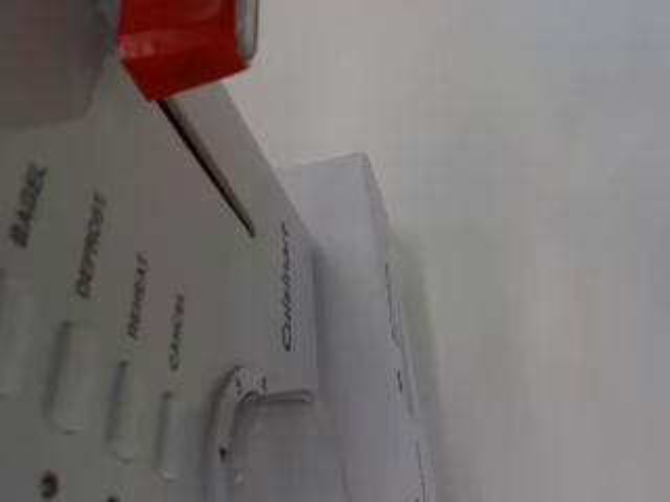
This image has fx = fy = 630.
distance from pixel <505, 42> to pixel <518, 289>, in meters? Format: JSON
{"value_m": 0.142}
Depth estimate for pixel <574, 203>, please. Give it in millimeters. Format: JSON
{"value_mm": 269}
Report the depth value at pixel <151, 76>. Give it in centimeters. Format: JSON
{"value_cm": 10.4}
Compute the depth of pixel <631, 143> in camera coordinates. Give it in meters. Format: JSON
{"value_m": 0.277}
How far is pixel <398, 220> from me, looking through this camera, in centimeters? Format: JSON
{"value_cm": 28.5}
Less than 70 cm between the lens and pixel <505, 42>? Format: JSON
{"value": true}
